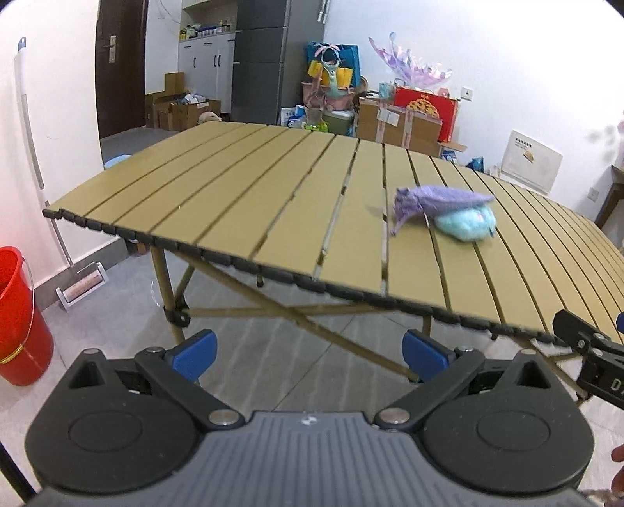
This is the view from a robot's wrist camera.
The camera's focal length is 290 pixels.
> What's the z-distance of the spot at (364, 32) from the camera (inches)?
69.4 in
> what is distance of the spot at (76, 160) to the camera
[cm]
63.5 cm
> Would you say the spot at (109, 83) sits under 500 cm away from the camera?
yes
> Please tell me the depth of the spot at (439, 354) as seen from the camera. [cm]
10.0 cm
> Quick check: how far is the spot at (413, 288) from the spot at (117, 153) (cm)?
261.4 cm
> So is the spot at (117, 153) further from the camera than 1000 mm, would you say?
yes
